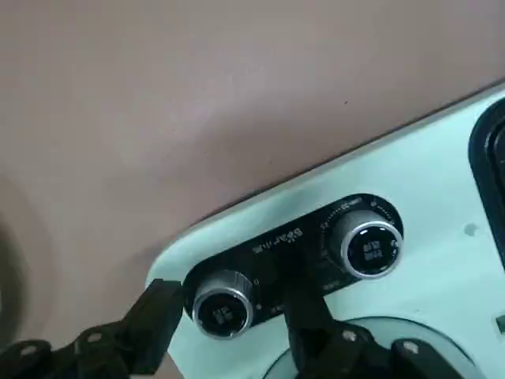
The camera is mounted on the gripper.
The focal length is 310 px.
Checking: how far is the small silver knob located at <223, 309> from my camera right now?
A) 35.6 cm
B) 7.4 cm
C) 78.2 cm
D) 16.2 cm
D
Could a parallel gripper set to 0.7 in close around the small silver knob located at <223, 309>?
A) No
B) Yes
A
